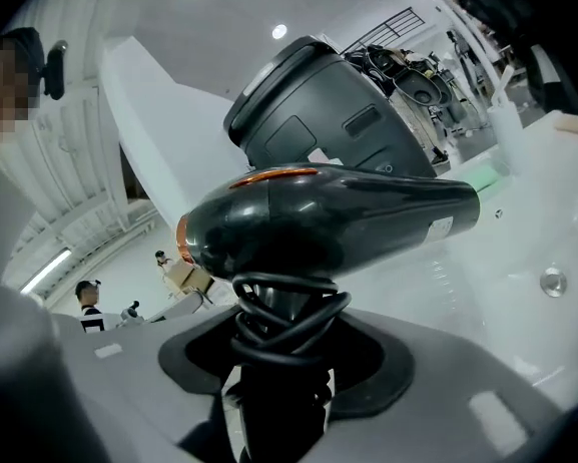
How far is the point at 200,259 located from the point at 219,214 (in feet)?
0.114

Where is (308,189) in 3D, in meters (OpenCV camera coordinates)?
(0.011, -0.023, 0.083)

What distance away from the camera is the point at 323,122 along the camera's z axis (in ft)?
1.312

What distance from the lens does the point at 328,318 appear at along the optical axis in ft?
0.251

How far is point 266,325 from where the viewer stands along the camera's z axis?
3.15 inches

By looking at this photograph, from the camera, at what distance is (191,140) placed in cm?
37.3

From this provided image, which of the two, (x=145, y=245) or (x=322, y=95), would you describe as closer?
(x=322, y=95)

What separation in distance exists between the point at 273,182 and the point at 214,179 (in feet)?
1.259

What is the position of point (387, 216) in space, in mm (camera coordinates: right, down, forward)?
(60, -9, 83)

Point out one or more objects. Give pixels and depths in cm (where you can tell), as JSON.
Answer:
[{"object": "dryer", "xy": [336, 219], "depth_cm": 8.2}, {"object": "sink basin", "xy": [524, 241]}]

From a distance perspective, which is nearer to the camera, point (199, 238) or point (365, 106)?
point (199, 238)

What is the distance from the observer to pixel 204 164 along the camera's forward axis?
383mm

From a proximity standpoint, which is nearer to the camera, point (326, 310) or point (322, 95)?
point (326, 310)

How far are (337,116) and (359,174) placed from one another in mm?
438

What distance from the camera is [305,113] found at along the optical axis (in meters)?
0.403

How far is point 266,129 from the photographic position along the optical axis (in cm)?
46.5

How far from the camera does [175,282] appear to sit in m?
1.153

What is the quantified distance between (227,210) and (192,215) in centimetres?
3.4
